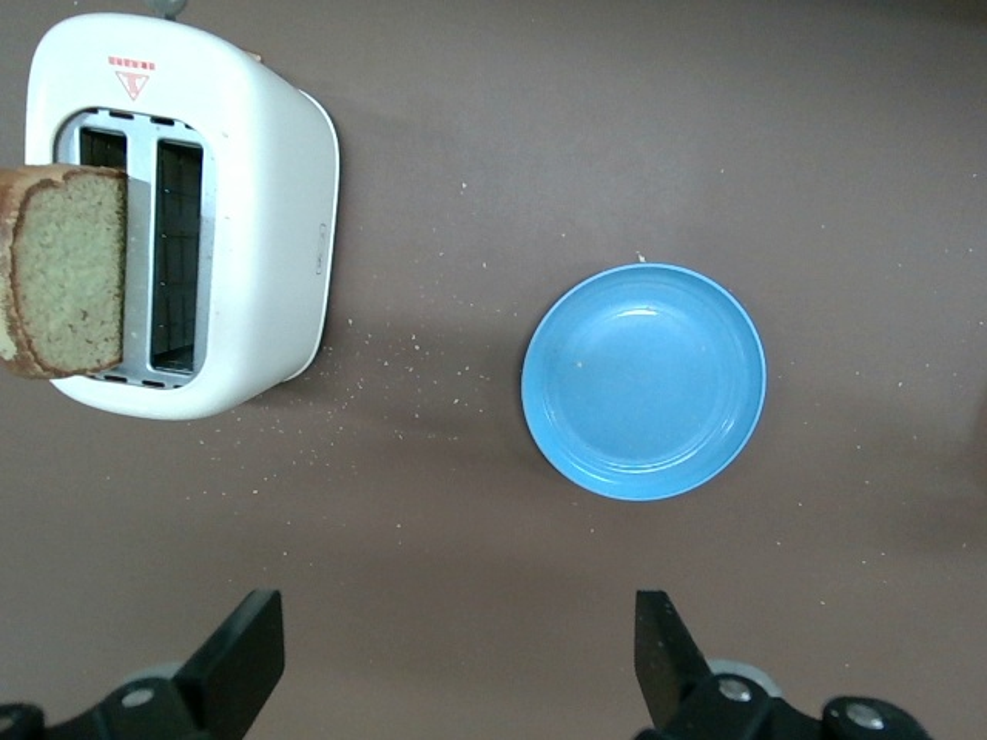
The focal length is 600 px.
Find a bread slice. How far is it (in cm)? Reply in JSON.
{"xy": [64, 211], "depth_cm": 28.8}
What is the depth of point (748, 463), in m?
0.53
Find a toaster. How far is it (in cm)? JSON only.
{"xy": [227, 153], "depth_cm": 31.7}
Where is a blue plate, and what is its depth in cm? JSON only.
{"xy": [645, 376], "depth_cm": 50.3}
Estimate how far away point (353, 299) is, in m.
0.49
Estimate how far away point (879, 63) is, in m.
0.46
